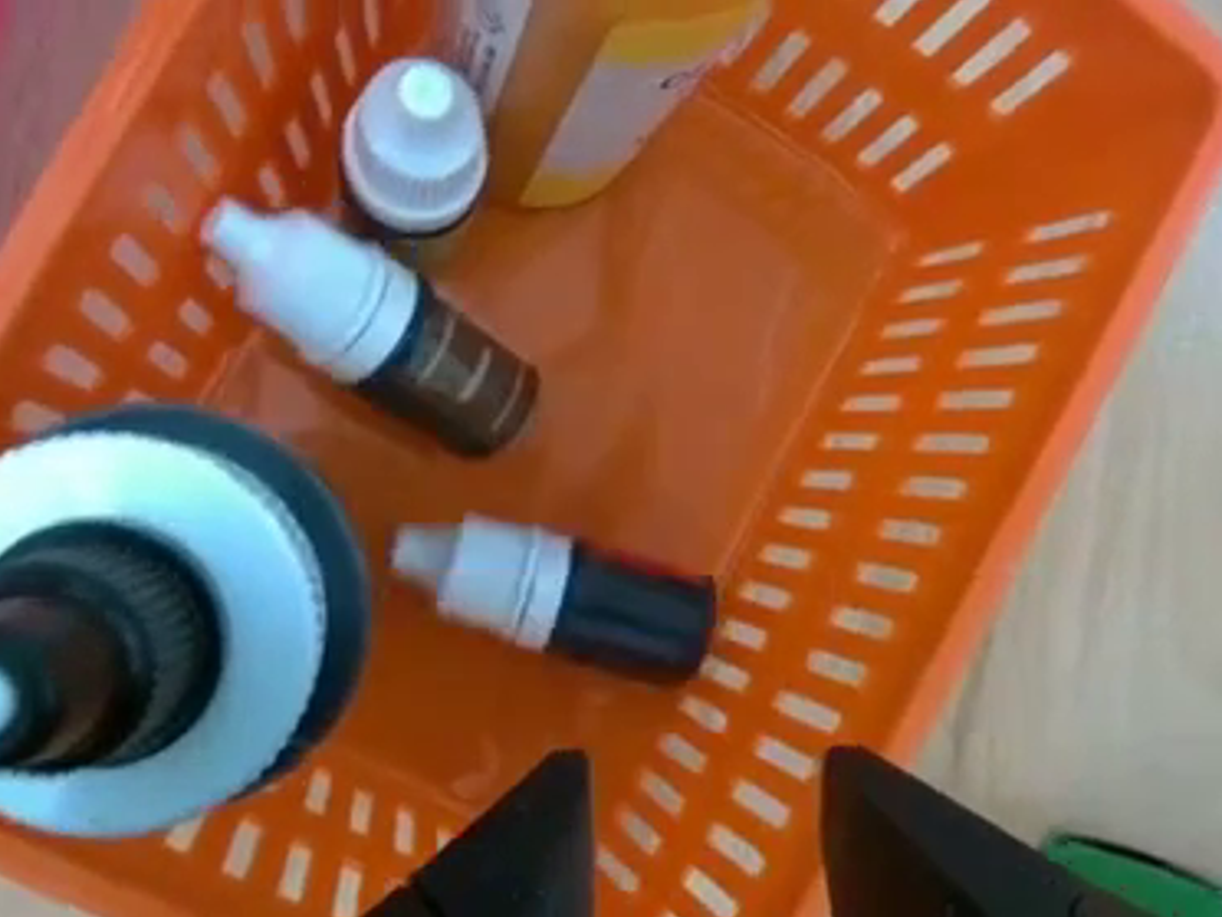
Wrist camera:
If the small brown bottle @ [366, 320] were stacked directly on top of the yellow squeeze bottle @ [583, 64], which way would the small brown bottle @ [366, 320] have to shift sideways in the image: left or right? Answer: right
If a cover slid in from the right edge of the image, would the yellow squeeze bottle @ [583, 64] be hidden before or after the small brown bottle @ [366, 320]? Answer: before
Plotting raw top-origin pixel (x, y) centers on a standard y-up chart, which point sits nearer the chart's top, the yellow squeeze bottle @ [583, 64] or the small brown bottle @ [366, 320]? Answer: the small brown bottle
